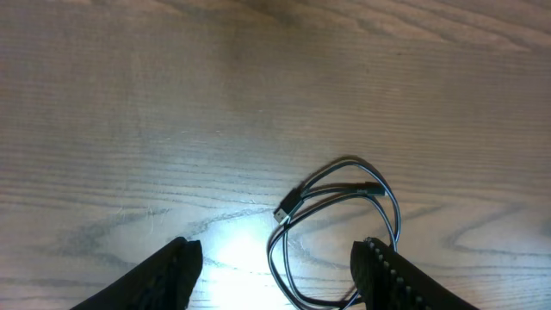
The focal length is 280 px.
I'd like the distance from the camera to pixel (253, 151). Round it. It's roughly 11 in from the lens.
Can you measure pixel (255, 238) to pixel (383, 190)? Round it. Close to 6 in.
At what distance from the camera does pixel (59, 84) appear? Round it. The depth is 9 in.
